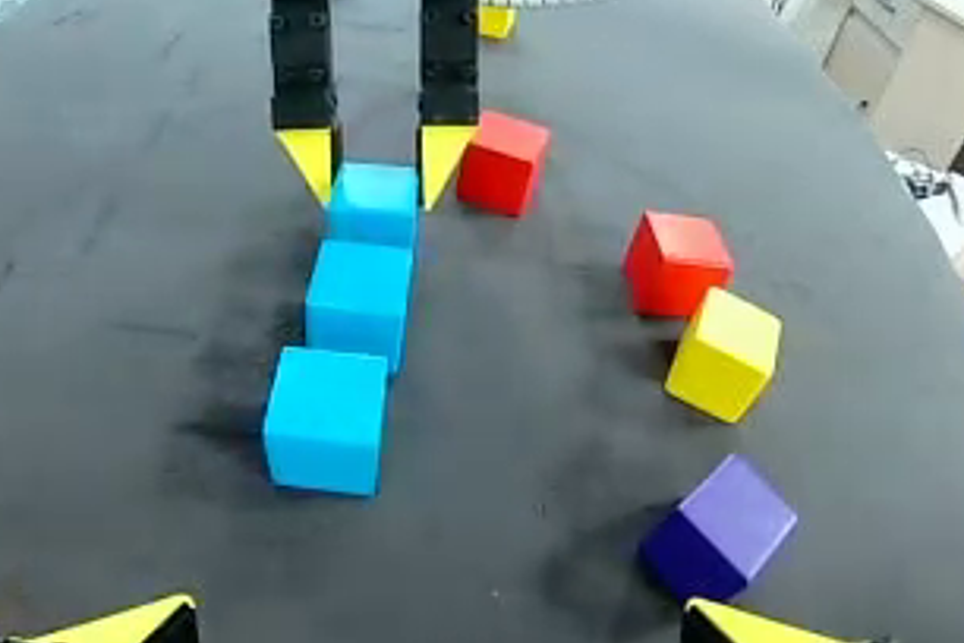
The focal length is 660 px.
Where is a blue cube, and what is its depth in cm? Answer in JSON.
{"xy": [326, 408], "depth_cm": 17.5}
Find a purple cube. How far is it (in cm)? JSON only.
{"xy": [716, 540], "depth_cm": 16.2}
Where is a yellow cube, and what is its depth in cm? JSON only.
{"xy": [726, 360], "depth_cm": 20.7}
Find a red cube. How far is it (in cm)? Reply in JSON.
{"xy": [675, 260], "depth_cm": 23.1}
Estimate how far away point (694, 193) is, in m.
0.314
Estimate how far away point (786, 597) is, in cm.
18.4
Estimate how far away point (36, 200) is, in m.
0.257
